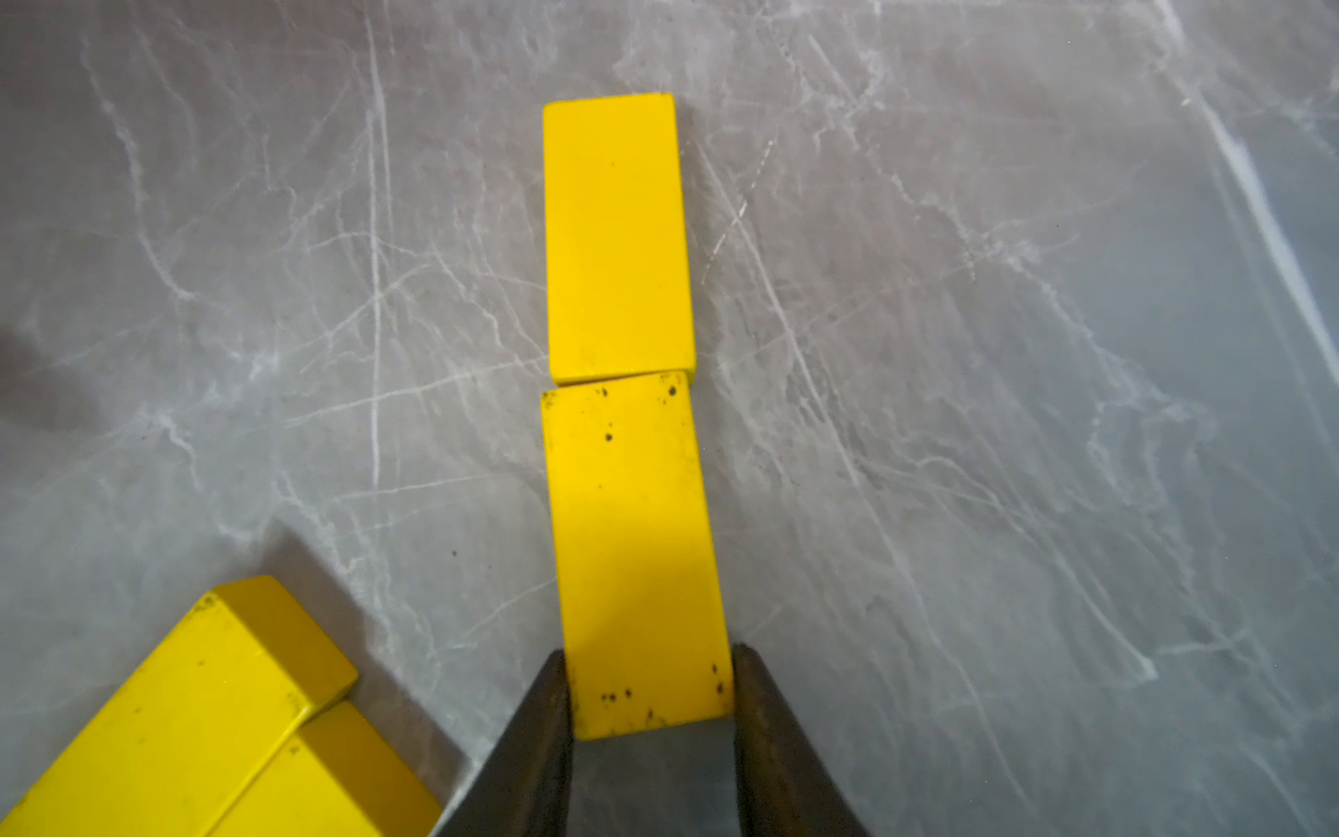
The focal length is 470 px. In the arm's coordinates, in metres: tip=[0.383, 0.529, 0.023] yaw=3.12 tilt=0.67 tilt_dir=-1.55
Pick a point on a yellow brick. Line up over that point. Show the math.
Yellow brick: pixel (632, 552)
Going straight down, the gripper lands at: (658, 676)
Offset right in the image ~ -0.005 m
Offset up in the image ~ 0.024 m
Image right, in the arm's axes = (cos(yaw), sin(yaw)) = (cos(3.12), sin(3.12)) = (-1.000, 0.022)
Image up, in the arm's axes = (-sin(yaw), cos(yaw)) = (-0.022, -1.000)
Move = offset right * image right + offset up * image up = -0.005 * (-1.000, 0.022) + 0.024 * (-0.022, -1.000) = (0.004, -0.024) m
New position = tip + move = (0.383, 0.529) + (0.004, -0.024) = (0.387, 0.505) m
Distance to move = sqrt(0.004**2 + (-0.024)**2) = 0.024 m
Lined up to begin with (within 0.02 m)? 0.024 >= 0.02, so no
